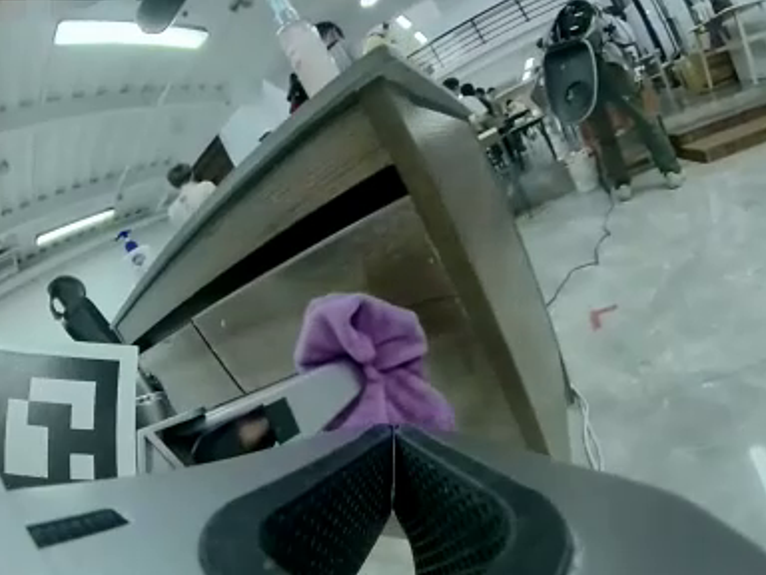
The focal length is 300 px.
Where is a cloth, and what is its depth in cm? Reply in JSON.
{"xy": [368, 350], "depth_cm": 17.9}
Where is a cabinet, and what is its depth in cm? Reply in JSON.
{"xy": [421, 218], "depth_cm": 19.7}
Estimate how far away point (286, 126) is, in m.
0.192
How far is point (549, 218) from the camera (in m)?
2.081
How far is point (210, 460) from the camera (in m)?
0.104
